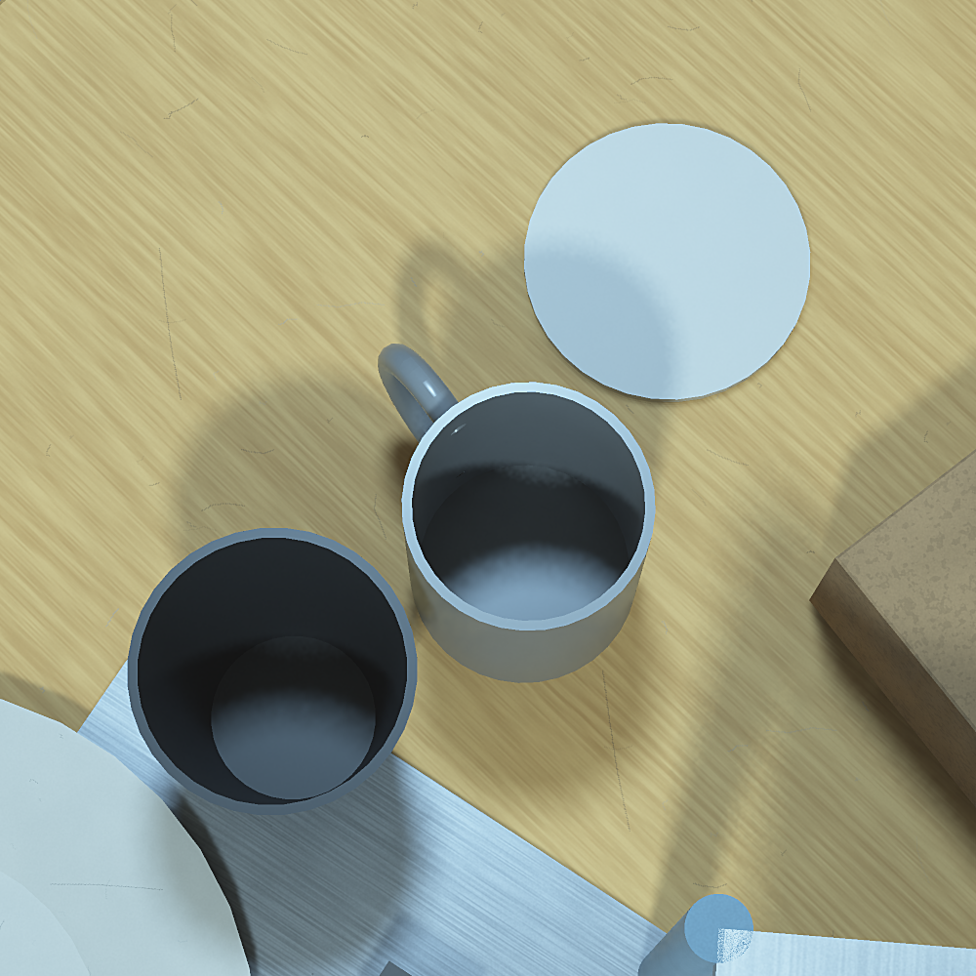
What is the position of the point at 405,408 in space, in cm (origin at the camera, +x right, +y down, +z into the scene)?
(-2.7, -2.6, 100.0)

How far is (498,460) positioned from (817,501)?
0.108 m

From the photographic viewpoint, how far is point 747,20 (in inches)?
41.99

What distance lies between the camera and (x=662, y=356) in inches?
40.87

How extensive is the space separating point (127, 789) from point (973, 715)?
27.0cm

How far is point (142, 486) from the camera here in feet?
3.388

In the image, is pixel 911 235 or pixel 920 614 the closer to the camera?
pixel 920 614

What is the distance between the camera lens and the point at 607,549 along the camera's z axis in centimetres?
102.5

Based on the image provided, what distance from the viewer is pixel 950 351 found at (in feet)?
3.421

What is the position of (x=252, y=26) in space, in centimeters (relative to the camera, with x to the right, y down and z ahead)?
(-8.1, -15.9, 106.6)

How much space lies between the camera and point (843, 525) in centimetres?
103.0

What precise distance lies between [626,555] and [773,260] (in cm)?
11.3

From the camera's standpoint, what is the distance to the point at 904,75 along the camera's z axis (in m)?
1.063

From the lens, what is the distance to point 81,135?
105.8 cm

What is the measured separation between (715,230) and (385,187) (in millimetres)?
113

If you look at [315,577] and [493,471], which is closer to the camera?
[315,577]
